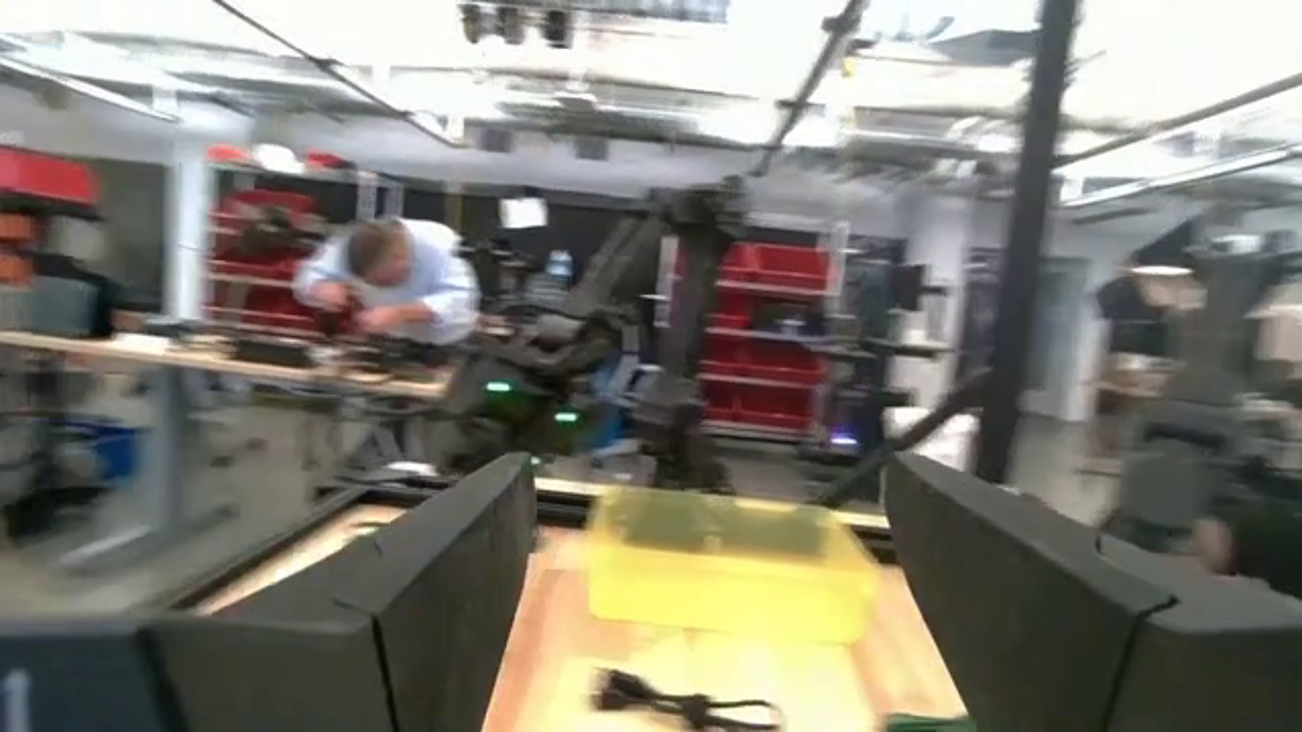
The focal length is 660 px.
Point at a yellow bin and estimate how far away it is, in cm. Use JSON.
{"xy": [706, 562], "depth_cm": 55.9}
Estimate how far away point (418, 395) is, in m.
2.073
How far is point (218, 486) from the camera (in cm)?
319.3
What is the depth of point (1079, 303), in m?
4.596
